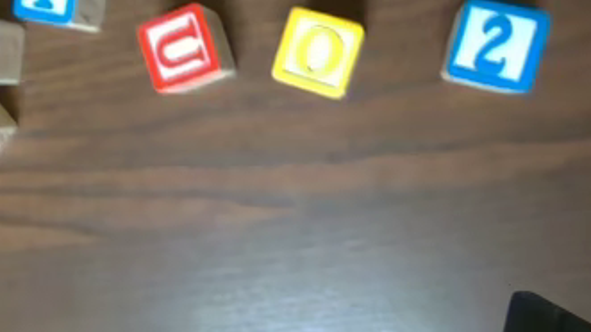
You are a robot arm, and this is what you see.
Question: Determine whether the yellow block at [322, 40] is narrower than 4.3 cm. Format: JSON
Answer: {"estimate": true}

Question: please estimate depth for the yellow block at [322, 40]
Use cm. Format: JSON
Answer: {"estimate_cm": 22.9}

